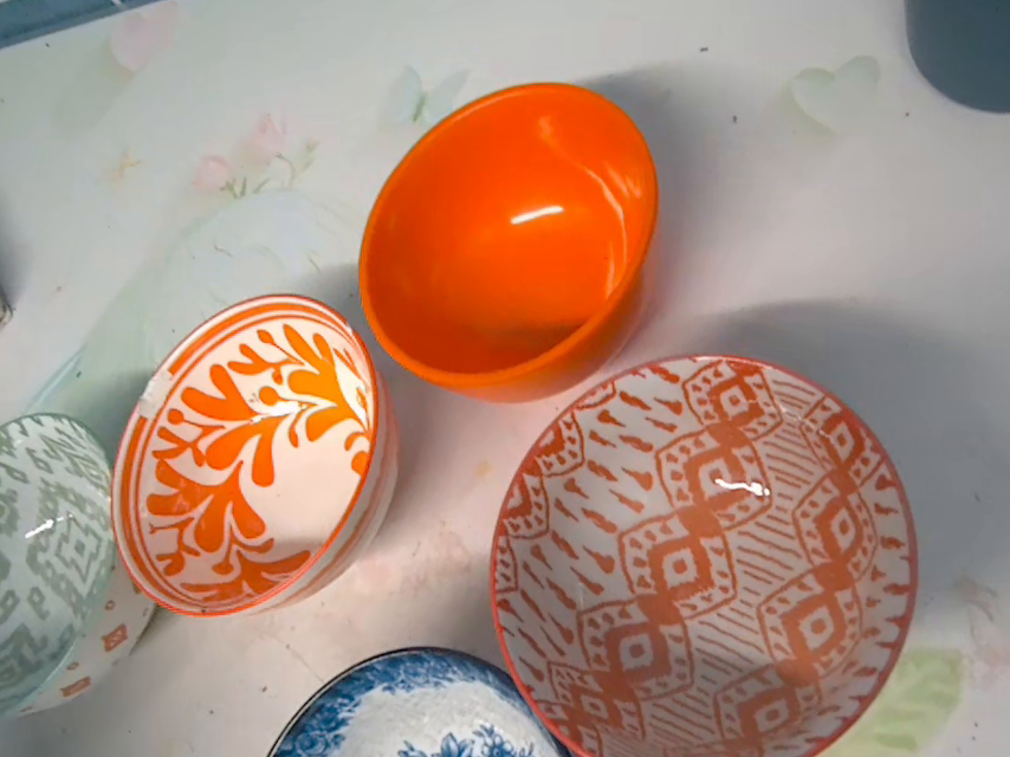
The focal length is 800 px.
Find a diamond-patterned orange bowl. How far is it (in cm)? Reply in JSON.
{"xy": [703, 532], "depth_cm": 27.1}
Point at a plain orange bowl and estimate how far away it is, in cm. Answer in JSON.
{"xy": [506, 241], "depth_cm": 32.0}
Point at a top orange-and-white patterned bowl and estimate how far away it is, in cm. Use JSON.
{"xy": [261, 453], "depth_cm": 32.7}
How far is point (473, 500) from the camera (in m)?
0.315
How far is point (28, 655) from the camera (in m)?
0.338
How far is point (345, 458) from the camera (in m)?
0.326
